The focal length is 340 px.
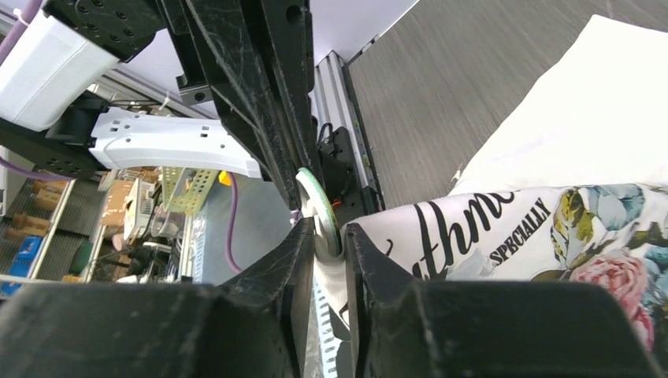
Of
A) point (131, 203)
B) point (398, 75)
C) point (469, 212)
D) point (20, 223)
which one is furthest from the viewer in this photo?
point (20, 223)

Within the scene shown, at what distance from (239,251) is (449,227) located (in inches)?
22.36

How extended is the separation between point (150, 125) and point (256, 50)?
313mm

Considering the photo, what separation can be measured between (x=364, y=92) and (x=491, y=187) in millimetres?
288

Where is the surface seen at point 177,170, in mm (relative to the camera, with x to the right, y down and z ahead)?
(-415, -51, 889)

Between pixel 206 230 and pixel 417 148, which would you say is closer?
pixel 417 148

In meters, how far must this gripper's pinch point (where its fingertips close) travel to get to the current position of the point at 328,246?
0.011

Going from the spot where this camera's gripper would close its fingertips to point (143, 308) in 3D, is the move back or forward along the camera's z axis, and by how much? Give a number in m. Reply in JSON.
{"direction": "back", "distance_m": 0.116}

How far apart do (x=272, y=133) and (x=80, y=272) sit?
374.0 cm

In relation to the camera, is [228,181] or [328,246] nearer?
[328,246]

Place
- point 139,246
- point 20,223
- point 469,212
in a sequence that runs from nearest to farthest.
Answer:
1. point 469,212
2. point 139,246
3. point 20,223

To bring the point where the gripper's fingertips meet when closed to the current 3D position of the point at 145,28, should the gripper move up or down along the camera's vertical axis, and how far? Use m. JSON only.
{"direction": "up", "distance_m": 0.129}

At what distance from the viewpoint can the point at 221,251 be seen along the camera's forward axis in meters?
0.706

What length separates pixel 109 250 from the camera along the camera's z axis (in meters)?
2.895

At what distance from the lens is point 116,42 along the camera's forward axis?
0.250 m

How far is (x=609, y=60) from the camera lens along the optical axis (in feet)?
1.007

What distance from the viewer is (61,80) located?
11.61 inches

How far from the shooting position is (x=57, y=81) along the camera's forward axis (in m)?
0.296

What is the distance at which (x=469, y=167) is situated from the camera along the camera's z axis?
14.51 inches

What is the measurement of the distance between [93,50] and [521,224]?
1.053 feet

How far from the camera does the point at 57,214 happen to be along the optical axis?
3107 mm

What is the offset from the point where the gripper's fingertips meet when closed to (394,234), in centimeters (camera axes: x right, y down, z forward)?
(3.0, 0.4, 0.7)

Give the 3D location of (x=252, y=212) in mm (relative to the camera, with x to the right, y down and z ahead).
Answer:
(-166, 44, 678)

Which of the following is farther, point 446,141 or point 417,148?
point 417,148

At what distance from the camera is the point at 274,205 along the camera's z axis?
627 millimetres

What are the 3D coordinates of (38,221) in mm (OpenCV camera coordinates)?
(-2632, 281, 2987)

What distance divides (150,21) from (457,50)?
0.365 meters
